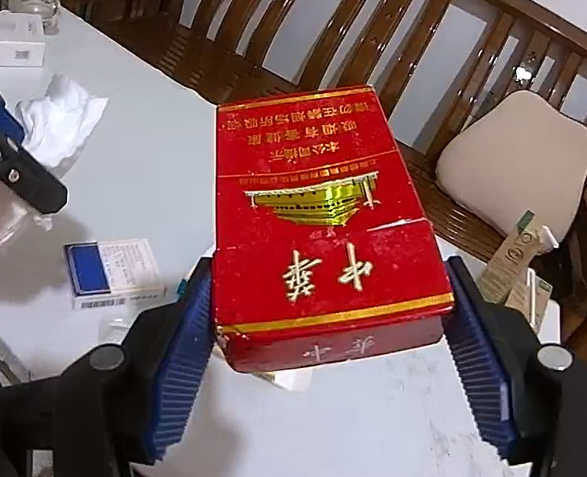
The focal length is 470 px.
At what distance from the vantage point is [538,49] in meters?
1.16

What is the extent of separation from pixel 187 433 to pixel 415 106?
129.5cm

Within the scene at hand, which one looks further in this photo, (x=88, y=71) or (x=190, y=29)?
(x=190, y=29)

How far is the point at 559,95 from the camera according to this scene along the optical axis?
3.862 feet

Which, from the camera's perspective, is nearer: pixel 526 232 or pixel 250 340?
pixel 250 340

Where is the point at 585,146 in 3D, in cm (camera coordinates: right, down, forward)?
(77.2, -21.8, 105.7)

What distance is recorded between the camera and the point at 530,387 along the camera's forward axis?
7.4cm

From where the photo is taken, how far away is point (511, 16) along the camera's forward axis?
3.801 ft

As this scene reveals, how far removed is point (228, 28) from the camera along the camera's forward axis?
147.6cm

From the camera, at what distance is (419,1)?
1.26m

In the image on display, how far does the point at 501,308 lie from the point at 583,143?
123.4 cm

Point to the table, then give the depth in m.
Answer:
(410, 465), 0.355 m

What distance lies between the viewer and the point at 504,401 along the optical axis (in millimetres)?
73

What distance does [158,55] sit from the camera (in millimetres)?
1313

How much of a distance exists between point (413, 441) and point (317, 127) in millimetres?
329

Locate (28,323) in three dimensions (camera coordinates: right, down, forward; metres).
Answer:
(-0.214, 0.078, 0.335)

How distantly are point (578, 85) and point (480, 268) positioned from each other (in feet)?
3.14

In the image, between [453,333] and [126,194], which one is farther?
[126,194]
